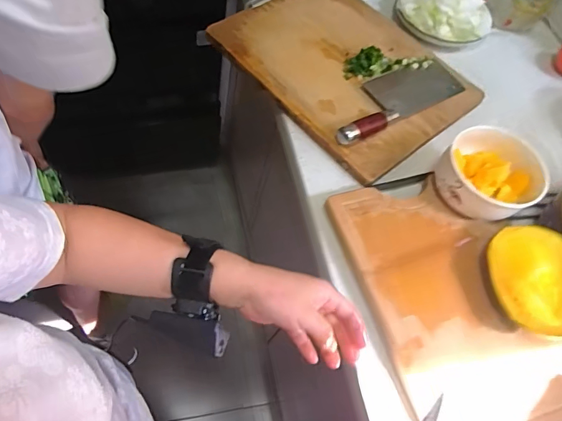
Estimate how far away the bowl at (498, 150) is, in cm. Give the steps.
Endpoints: (433, 174), (548, 174)
Physical span ≈ 15.7 cm
Apparent span = 548 - 433 = 115 px
Focal length ≈ 420 px
Distance = focal length · physical span / apparent span = 420 · 15.7 / 115 = 57.3 cm
